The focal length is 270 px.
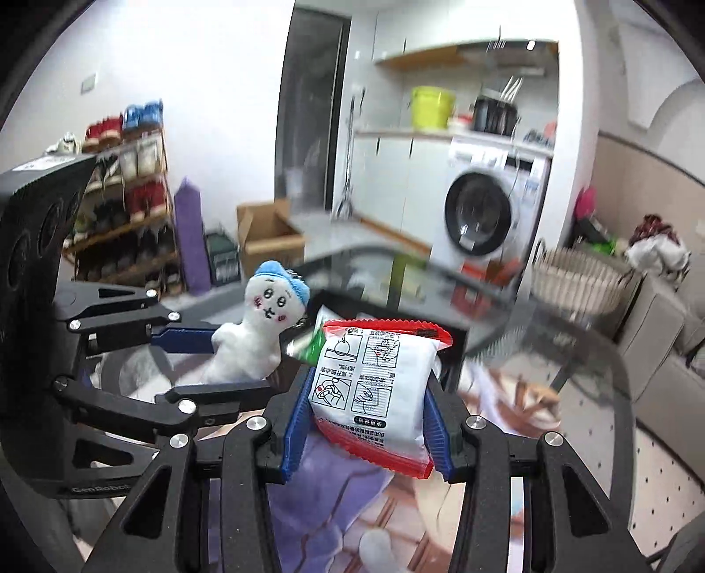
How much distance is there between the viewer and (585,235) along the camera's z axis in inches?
41.00

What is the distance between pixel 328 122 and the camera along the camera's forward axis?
2.047m

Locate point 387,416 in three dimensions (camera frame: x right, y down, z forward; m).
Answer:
(0.008, 0.041, 0.094)

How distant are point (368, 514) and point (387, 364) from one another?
153 millimetres

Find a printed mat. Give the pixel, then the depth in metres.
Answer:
(506, 397), 0.278 metres

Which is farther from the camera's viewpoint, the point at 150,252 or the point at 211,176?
the point at 211,176

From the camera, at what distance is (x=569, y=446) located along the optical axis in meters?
0.058

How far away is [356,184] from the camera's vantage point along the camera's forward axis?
2.336 meters

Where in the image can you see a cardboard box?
(265,239)

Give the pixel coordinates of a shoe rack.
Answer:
(128, 211)

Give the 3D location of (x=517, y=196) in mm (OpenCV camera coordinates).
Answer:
(746, -536, 1106)

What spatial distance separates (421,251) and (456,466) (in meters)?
1.910

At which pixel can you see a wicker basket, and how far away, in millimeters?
(576, 278), 788 millimeters

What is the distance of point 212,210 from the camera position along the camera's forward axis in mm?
1301

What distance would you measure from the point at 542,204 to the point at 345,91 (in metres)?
1.952

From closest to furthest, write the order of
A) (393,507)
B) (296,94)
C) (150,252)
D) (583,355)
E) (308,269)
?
(393,507) < (583,355) < (308,269) < (150,252) < (296,94)

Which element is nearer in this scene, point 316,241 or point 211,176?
point 211,176

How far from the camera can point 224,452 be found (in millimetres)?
62

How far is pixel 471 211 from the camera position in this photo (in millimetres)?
1407

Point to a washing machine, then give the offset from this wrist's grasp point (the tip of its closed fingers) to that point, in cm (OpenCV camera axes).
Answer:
[480,215], offset (64.9, -54.5, 124.1)

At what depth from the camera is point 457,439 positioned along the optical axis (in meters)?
0.072

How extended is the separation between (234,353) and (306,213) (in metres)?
2.542
